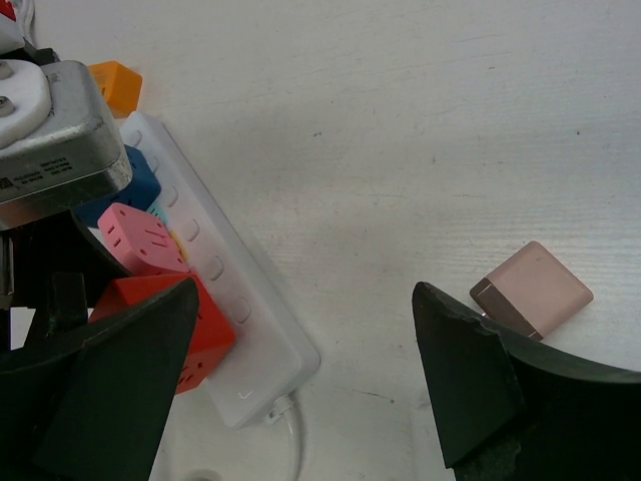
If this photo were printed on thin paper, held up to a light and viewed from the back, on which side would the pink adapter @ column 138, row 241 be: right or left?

right

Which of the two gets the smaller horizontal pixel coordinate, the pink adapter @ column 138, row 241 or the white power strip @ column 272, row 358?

the pink adapter

